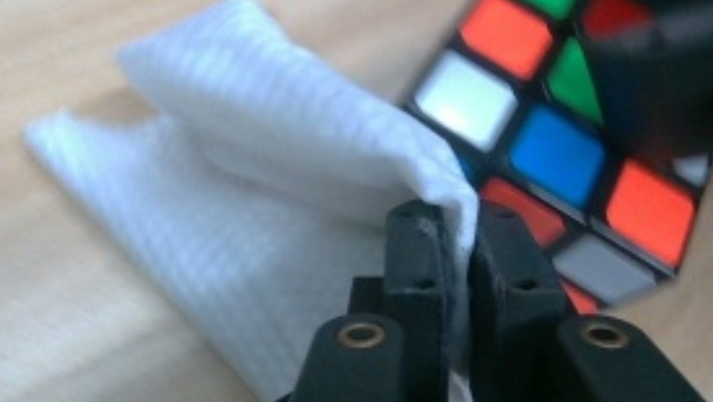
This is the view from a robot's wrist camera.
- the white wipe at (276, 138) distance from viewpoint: 97mm.
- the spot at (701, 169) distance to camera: 97mm.
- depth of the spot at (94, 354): 122mm.
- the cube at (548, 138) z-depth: 102mm.
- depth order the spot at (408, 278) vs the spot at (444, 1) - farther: The spot at (444, 1).
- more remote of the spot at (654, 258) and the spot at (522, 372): The spot at (654, 258).
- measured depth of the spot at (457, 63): 105mm.
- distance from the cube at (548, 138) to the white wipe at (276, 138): 49mm.
